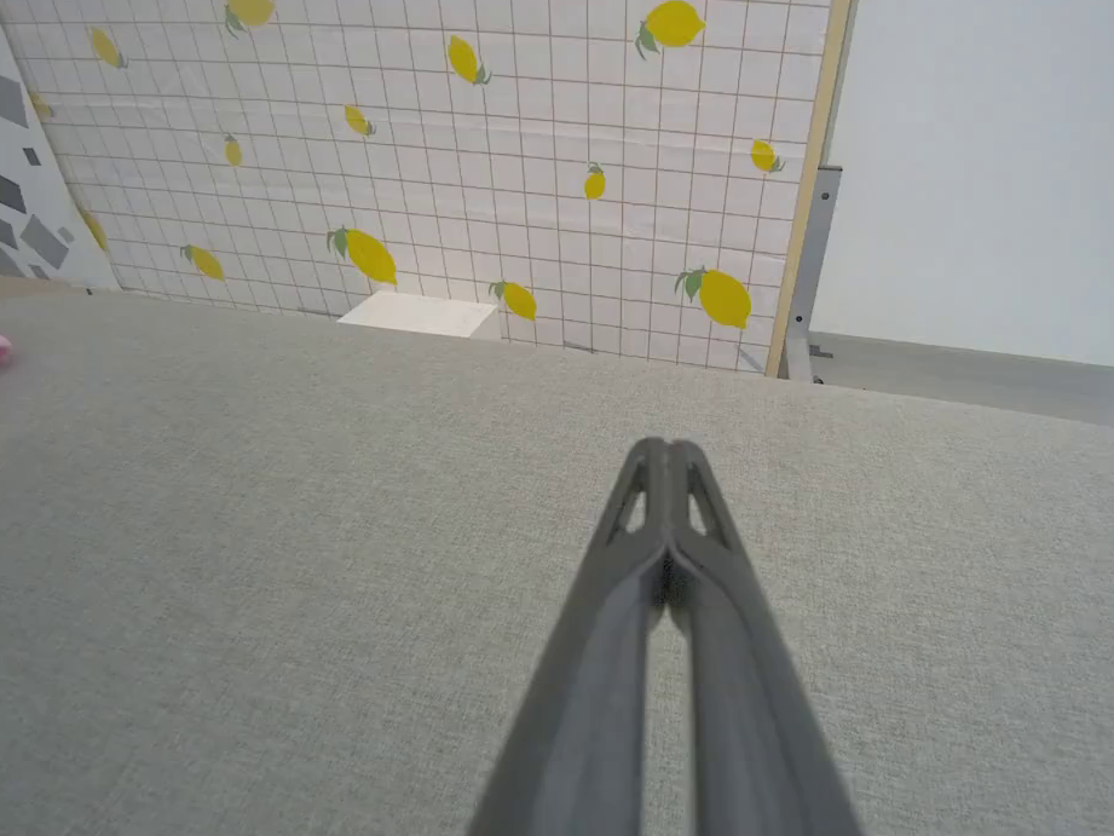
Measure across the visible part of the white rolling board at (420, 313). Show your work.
Physical size ≈ 23.9 cm
Edge pixels: (356, 306), (498, 323)
Apparent size = √((498 - 356)² + (323 - 306)²) = 143 px
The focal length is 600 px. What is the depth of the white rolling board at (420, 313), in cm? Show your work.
Distance from the camera = focal length × physical size / apparent size = 600 × 23.9 / 143 = 100.3 cm
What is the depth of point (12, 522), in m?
0.28
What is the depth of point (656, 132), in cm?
80.4
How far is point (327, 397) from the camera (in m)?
0.38
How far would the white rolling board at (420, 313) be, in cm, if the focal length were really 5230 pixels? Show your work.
Distance from the camera = focal length × physical size / apparent size = 5230 × 23.9 / 143 = 874.1 cm
